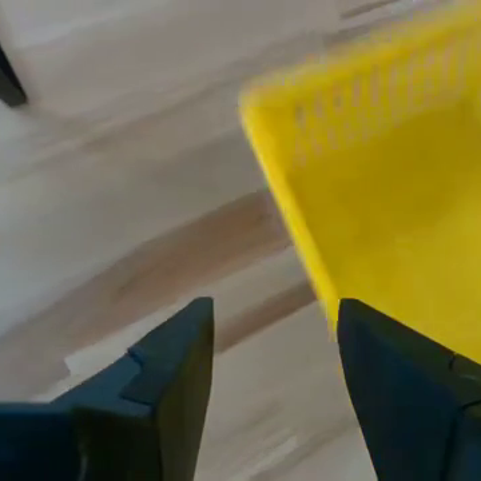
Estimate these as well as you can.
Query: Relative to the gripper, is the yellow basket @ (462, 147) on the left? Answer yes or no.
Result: no
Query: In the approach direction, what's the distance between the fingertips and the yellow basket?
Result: around 0.209 m
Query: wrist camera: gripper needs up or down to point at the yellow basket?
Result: up
